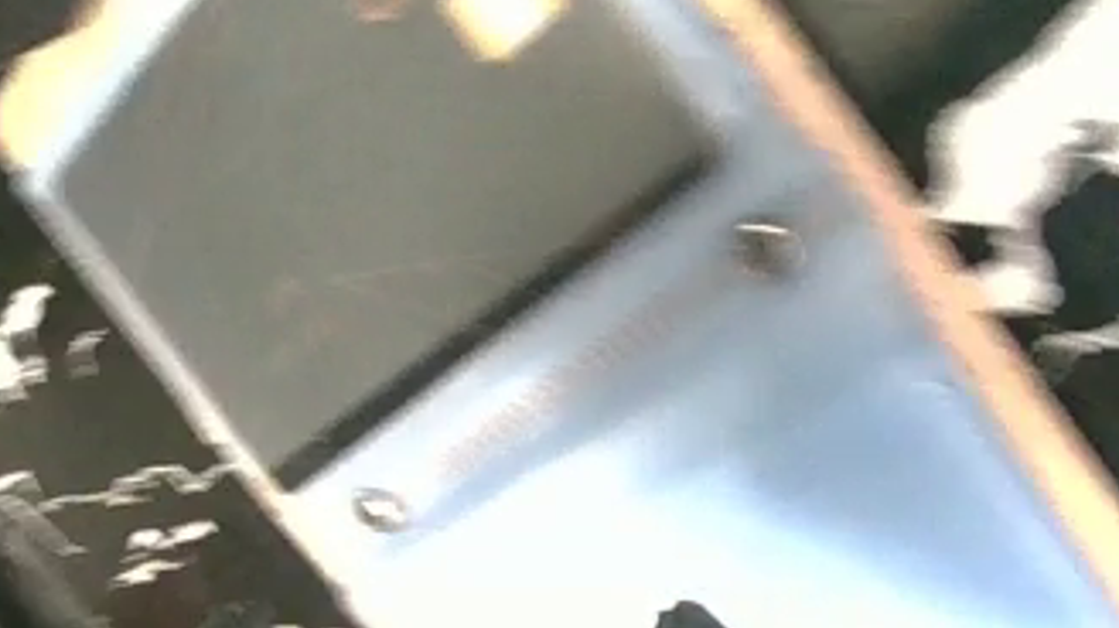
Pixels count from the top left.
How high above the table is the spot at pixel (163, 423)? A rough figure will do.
It's 0 cm up.
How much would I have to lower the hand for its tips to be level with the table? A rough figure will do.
The drop is 4 cm.
